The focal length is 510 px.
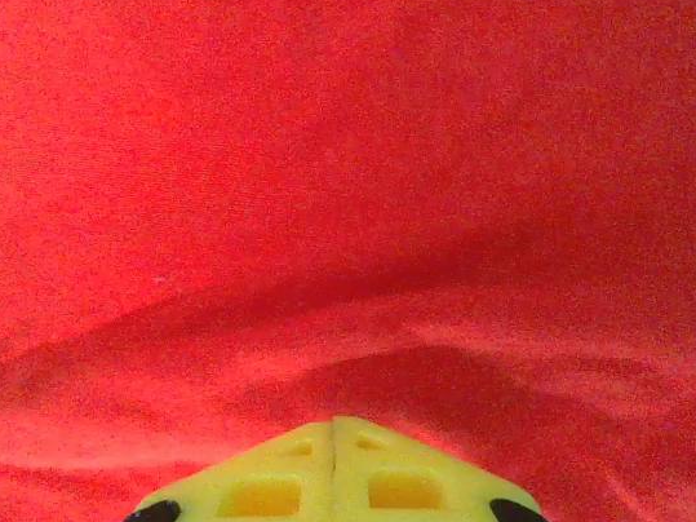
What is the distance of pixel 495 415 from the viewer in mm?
107

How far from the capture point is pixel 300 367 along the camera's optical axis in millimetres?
117

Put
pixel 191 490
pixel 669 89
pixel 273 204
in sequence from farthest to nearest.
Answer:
pixel 273 204
pixel 669 89
pixel 191 490

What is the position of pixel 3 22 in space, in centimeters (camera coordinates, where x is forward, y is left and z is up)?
(13.1, 9.3, 6.5)

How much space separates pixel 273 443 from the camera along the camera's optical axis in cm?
8.1

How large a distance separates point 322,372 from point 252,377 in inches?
0.70

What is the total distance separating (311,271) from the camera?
11.4 centimetres

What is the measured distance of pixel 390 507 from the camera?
0.074 meters

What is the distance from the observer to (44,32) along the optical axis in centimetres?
12.8

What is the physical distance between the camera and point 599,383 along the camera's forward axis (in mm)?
102

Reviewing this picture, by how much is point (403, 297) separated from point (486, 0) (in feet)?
0.205

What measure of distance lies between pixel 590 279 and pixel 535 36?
0.049m

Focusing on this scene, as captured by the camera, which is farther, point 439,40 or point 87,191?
point 87,191

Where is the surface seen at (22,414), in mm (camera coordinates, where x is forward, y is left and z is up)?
(139, 93, -44)

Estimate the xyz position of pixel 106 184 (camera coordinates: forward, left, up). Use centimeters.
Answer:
(12.7, 6.2, 2.0)

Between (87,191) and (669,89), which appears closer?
(669,89)

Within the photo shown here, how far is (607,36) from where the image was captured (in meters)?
0.096

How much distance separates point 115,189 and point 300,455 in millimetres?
86

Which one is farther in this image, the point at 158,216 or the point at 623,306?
the point at 158,216

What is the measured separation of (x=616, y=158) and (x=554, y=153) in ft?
0.037

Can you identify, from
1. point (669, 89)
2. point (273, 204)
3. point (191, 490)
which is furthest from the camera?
point (273, 204)

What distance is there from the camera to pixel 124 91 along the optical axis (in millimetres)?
123
